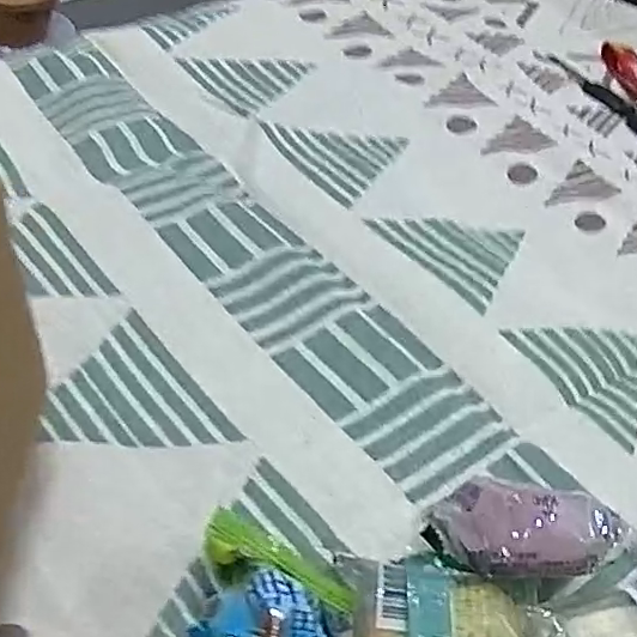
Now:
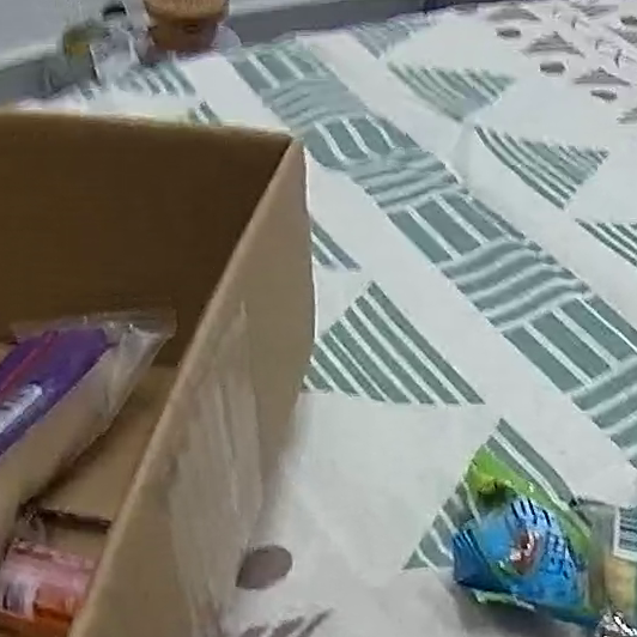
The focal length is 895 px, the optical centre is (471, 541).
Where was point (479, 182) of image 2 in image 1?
[261, 184]
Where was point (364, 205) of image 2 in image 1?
[132, 220]
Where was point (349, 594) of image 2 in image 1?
out of view
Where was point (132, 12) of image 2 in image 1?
out of view
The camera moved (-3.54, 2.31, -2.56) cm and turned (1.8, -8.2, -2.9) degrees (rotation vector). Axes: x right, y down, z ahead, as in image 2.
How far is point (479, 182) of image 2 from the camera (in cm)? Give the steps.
In image 1: (261, 184)
Lens distortion: too large to triangulate
Depth by eye ≈ 40.4 cm
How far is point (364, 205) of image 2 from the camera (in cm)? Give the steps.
In image 1: (132, 220)
Lens distortion: too large to triangulate
Depth by eye ≈ 37.5 cm
